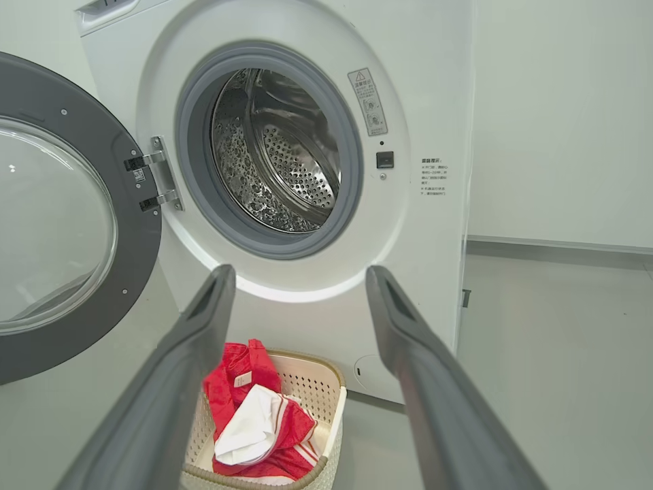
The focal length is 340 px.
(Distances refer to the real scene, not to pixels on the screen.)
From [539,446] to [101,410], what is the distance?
2.785ft

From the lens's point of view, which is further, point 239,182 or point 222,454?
point 239,182

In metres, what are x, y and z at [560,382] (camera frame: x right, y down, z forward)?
(0.439, 0.260, 0.656)

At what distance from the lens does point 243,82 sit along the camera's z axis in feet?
1.713

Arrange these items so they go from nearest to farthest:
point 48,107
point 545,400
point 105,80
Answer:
point 48,107, point 105,80, point 545,400

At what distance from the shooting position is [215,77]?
0.473 metres

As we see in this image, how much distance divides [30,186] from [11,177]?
0.071 ft

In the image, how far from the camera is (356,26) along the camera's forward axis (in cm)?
38.0

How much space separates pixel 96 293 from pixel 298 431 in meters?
0.382

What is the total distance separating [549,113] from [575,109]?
0.051m

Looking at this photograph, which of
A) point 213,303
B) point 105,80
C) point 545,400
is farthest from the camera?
point 545,400

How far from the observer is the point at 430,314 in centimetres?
49.2

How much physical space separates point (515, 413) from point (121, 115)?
0.859 metres

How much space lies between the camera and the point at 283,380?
597mm

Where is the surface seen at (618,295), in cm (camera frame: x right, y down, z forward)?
(69.8, 12.1, 85.9)

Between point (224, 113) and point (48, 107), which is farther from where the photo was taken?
point (224, 113)

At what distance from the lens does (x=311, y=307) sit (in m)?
0.561

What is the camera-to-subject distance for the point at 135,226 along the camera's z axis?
52.5cm

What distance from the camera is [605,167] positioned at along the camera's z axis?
86.9 cm

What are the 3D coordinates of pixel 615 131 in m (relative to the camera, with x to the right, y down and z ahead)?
(0.655, -0.257, 0.838)

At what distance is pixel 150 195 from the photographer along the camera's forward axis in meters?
0.549

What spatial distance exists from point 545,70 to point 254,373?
925 mm

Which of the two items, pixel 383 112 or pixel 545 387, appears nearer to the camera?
pixel 383 112
